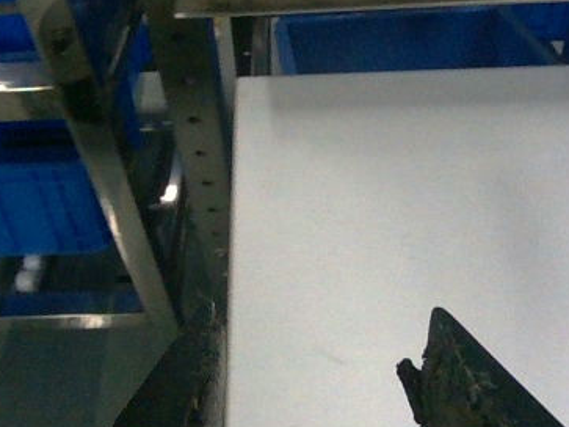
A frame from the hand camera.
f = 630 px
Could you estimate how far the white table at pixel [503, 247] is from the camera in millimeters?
349
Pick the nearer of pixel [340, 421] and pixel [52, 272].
pixel [340, 421]
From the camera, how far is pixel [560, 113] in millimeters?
408
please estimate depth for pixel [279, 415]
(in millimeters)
296
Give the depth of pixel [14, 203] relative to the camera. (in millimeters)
851
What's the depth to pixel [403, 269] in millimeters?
342
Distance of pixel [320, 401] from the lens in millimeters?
300
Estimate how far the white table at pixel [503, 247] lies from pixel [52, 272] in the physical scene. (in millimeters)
770
